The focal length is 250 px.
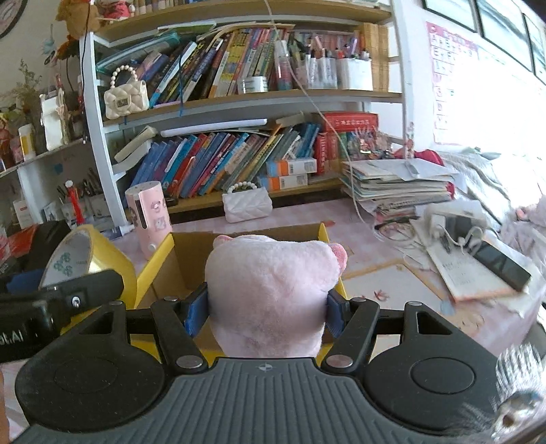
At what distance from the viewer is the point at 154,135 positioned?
70.0 centimetres

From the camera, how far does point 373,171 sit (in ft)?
1.926

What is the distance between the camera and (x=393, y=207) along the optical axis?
60.3 centimetres

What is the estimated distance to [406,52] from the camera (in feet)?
1.948

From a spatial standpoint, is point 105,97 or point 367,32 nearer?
point 105,97

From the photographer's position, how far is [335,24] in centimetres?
64.5

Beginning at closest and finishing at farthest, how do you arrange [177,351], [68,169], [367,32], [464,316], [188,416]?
[188,416] < [177,351] < [464,316] < [367,32] < [68,169]

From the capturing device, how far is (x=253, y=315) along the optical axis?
0.346 feet

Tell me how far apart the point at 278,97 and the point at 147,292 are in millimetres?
605

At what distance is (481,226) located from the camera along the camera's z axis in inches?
16.90

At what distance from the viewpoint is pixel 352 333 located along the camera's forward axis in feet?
0.226

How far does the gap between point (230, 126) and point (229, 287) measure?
69.6cm

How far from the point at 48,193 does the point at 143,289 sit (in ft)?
3.033

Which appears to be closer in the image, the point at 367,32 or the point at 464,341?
the point at 464,341

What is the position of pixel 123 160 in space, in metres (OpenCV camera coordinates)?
(-0.424, -0.201, 0.671)

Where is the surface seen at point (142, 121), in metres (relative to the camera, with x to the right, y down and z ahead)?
(-0.375, -0.329, 0.678)

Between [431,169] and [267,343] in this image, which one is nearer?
[267,343]

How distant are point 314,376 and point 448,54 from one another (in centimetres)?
162.4

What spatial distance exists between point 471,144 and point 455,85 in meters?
0.390

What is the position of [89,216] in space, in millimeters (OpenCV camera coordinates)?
(-654, -40, 796)

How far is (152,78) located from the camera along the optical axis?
609 mm

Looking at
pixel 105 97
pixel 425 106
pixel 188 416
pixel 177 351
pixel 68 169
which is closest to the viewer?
pixel 188 416

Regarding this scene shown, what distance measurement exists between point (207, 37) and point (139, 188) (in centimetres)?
49.1
